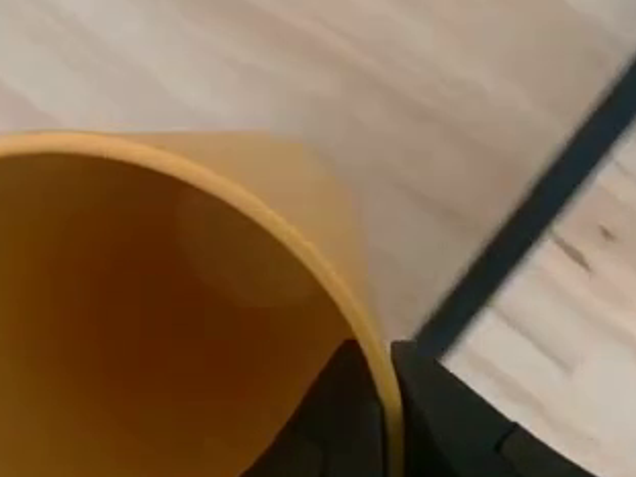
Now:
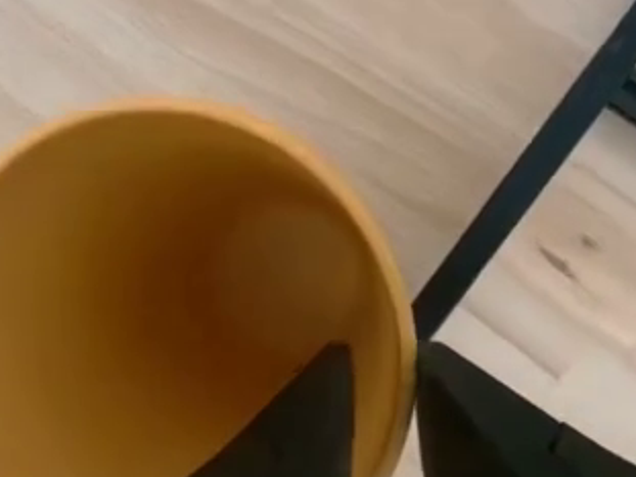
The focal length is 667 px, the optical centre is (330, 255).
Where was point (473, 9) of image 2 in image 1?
out of view
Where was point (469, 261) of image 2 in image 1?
[496, 273]
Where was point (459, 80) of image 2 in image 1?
[487, 71]
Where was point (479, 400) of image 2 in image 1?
on the gripper
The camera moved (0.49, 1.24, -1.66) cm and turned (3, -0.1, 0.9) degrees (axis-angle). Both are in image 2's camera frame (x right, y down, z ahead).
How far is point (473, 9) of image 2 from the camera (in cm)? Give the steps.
Same point in image 1: out of view, so can't triangulate
Estimated depth ≈ 22.2 cm
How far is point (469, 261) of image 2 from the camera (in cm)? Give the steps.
Same point in image 1: (496, 273)
Lens distortion: small
Without the rotation = (496, 273) rotated by (-3, 0.1, -0.9) degrees = (498, 305)
Disparity in y = 305 - 261 = 44 px
Pixels from centre = 305 - 255 = 50 px
Depth = (focal length · move down - pixels from centre · move ahead) / disparity = (667 · 1.24 - 50 · (-1.66)) / 44 = (827.08 - (-83)) / 44 = 910.08 / 44 = 20.7 cm
